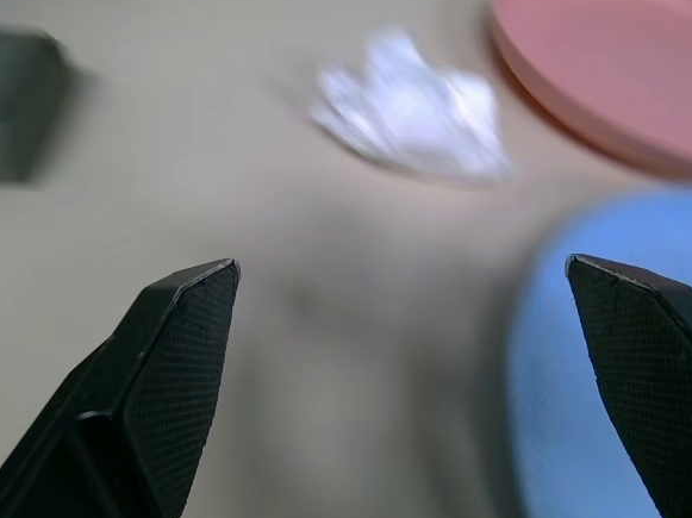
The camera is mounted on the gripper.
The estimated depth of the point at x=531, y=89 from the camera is 8.9 inches.
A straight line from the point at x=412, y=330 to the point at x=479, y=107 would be 3.8 inches long.
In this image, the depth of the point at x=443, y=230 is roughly 7.2 inches.
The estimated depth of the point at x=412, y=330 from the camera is 6.1 inches.
